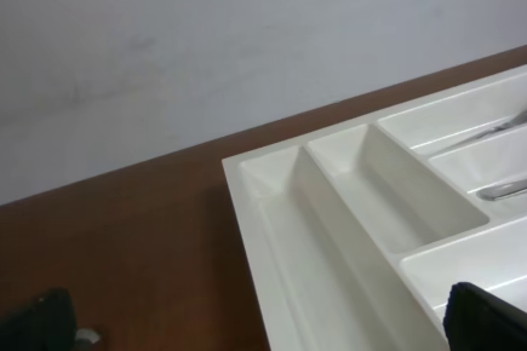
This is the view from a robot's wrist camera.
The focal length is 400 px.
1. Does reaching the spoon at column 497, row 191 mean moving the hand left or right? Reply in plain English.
It's right for the spoon at column 497, row 191.
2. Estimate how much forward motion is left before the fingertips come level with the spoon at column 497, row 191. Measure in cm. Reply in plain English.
25.0cm along the approach axis.
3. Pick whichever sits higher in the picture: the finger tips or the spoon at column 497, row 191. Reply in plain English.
In the picture, the spoon at column 497, row 191 appears higher than the finger tips.
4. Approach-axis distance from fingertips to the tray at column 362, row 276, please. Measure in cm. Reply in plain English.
Looks like 16.6cm.
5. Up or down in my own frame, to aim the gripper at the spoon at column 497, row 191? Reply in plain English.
It's down.
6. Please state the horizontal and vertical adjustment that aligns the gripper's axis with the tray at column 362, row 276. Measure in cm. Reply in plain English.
It's 7.8cm right and 13.9cm down in the gripper's frame.
